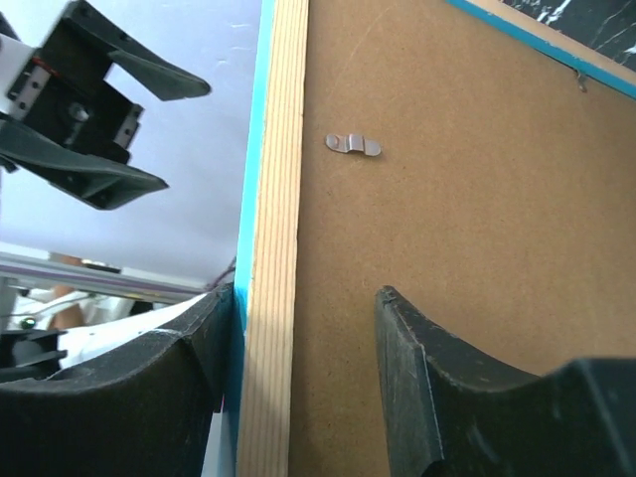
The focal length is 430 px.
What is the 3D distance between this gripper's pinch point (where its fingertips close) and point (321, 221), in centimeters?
2.6

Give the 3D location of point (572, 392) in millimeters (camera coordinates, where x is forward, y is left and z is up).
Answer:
(34, -21, -13)

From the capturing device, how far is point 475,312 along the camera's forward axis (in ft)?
0.546

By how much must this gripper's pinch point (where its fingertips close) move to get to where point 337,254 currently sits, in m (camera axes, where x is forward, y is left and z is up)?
(0.002, -0.012, 0.013)

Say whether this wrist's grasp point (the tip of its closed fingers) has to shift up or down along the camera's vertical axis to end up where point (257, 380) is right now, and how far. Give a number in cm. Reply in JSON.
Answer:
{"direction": "down", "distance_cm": 1.9}

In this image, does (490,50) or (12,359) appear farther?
(12,359)

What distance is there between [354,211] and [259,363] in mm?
68

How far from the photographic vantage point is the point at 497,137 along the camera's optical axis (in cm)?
20.8

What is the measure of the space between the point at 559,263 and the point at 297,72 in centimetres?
14.9

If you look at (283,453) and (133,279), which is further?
(133,279)

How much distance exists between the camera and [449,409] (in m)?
0.057

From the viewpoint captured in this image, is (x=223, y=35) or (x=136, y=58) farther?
(x=223, y=35)

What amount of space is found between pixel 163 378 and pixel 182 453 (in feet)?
0.064

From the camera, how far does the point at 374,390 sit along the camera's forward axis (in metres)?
0.138

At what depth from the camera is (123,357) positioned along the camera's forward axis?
0.273 ft

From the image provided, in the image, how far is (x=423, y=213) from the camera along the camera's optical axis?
0.569 ft

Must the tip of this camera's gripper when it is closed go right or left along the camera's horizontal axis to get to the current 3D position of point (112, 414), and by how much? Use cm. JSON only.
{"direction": "left", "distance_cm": 2.2}

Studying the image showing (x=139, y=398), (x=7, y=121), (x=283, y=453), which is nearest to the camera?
(x=139, y=398)

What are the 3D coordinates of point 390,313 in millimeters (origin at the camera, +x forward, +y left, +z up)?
(111, -19, -19)

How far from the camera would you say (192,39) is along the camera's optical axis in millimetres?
634

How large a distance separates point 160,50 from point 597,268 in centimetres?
62.9

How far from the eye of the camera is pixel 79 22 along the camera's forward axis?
34.4 cm

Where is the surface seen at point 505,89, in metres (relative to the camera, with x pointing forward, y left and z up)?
(0.223, -0.098, 0.078)

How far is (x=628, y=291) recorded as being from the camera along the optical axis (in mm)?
219

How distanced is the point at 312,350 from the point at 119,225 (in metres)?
0.775

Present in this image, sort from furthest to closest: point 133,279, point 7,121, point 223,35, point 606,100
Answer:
point 133,279, point 223,35, point 7,121, point 606,100

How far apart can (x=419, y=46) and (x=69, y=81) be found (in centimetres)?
29.5
